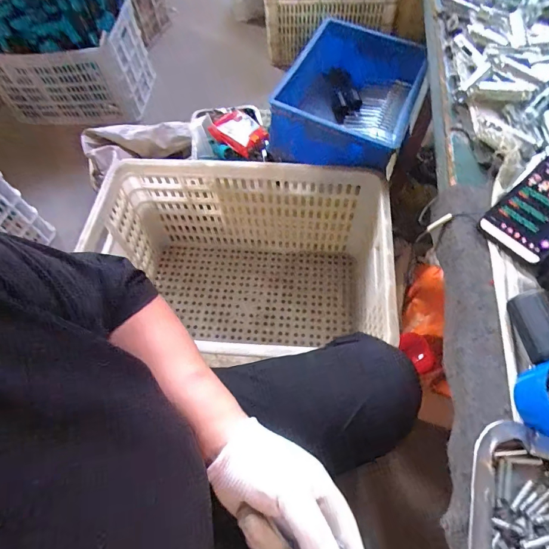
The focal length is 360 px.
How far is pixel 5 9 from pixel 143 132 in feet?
2.42

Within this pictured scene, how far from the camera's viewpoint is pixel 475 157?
0.48 m

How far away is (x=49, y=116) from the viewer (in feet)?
5.18

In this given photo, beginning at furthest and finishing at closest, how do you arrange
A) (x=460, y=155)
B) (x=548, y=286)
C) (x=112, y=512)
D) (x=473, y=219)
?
1. (x=460, y=155)
2. (x=473, y=219)
3. (x=548, y=286)
4. (x=112, y=512)

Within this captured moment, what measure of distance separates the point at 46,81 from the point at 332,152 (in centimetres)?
128.3

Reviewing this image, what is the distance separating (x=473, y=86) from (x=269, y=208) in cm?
55.0

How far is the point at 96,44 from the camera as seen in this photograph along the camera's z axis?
128.9 centimetres

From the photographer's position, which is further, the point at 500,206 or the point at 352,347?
the point at 352,347

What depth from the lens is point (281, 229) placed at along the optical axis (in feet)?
3.48

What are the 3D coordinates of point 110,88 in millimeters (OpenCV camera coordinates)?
(-655, -740, 1419)

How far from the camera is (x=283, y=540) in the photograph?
26.8 cm

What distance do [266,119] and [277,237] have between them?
0.34m

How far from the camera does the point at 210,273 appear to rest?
1.12 m

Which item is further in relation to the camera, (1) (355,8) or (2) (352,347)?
(1) (355,8)

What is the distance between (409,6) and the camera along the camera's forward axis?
1517mm

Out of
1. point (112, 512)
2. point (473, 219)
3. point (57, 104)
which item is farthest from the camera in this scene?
point (57, 104)

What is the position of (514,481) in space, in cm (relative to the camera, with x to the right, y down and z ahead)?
(19.2, 16.6, 28.5)

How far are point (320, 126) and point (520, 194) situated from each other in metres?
0.49

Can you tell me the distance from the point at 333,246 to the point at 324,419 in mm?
664

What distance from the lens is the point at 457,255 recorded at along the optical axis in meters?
0.41

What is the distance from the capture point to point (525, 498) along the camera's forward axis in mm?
279

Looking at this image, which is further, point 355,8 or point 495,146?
point 355,8

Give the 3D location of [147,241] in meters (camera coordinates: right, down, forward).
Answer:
(-0.381, -0.099, 1.064)
